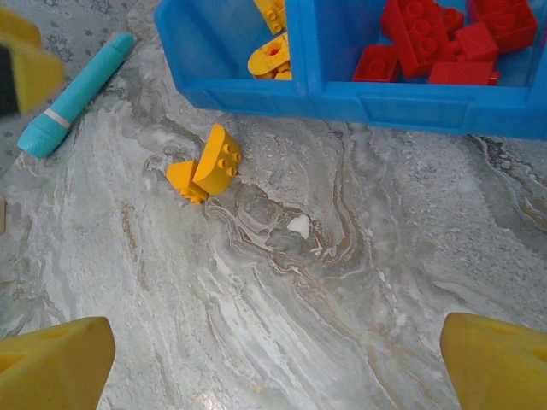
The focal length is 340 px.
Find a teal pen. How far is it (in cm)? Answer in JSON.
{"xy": [44, 134], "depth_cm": 47.7}
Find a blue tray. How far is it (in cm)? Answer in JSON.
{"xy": [209, 38], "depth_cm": 34.5}
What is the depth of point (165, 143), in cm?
40.1
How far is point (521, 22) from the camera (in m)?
0.243
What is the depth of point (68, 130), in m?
0.514
